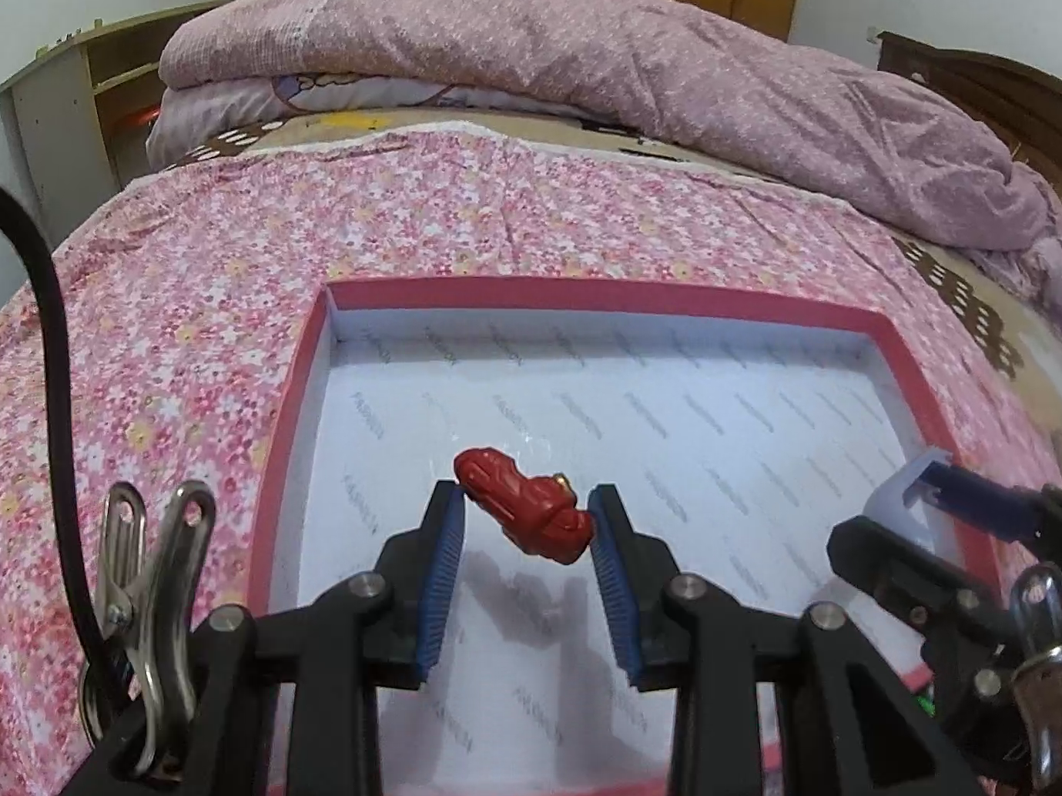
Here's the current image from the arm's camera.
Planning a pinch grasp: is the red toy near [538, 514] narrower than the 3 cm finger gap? yes
